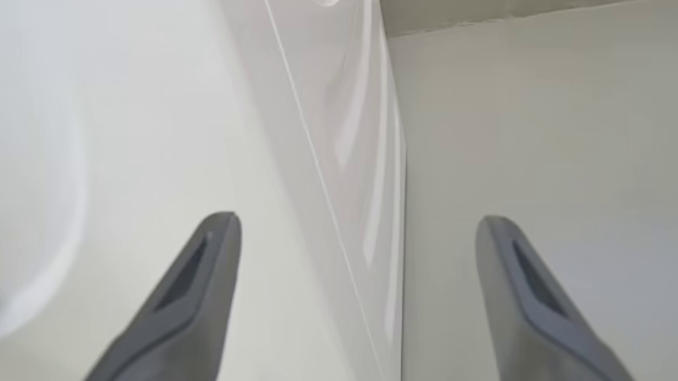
How far does the surface at (213,75) lie from the point of view of this shot? Reply in plain English. 19.7 cm, roughly.
In this picture, how far from the camera is the surface at (666,222)? Reply in plain English. Roughly 51.8 cm.
Camera distance of the surface at (441,87)? Reply in plain English. Its depth is about 73.0 cm.
I need to know which is nearer the camera, the surface at (338,172) or the surface at (215,109). Reply in plain English. It looks like the surface at (215,109) is nearer.
How far from the camera would you say the surface at (252,172) is? Reply in plain English. Approximately 22.6 cm.
camera to the surface at (188,102) distance pls
Reply in plain English. Maybe 20.7 cm.
Based on this photo, what's the distance between the surface at (666,222) and the surface at (252,172)? Reply in plain English. About 43.1 cm, straight-line.
